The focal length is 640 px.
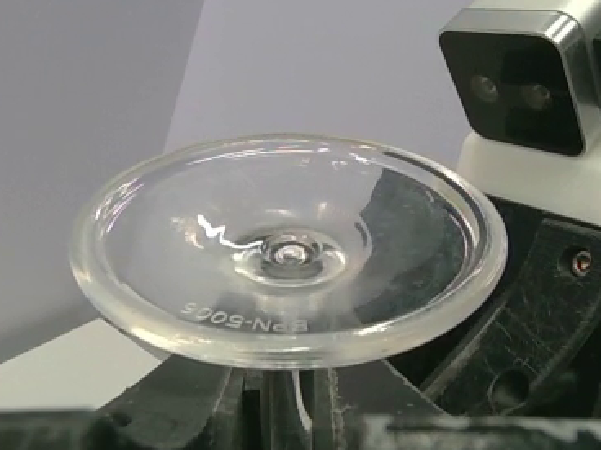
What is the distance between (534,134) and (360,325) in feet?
0.37

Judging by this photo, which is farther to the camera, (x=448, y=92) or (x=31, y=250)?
(x=31, y=250)

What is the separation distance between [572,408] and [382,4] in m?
0.67

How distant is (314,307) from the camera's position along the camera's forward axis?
3.89 inches

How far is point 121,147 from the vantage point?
0.86m

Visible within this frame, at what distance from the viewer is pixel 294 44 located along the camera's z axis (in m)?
0.81

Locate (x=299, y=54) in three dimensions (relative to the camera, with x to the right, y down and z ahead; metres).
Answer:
(-0.001, -0.215, 0.805)

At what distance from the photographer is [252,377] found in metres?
0.09

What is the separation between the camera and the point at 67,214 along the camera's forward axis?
2.754 ft

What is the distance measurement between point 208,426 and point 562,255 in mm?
115

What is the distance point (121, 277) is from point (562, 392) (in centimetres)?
10.7

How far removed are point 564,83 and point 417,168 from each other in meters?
0.07

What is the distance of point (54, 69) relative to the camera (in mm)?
699

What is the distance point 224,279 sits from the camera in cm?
10.4

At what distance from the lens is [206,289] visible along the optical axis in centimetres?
10.1

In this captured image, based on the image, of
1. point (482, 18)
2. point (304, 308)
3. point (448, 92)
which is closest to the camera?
point (304, 308)

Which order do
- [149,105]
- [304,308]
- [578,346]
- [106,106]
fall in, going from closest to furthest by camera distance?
[304,308], [578,346], [106,106], [149,105]

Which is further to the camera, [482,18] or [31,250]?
[31,250]

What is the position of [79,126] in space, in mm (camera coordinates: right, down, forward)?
(-266, -119, 776)

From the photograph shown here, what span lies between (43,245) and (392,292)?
0.81m

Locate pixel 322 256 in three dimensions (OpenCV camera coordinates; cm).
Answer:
(0.4, 0.5, 11.0)

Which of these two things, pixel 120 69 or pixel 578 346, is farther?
pixel 120 69

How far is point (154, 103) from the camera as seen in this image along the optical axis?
2.864 feet
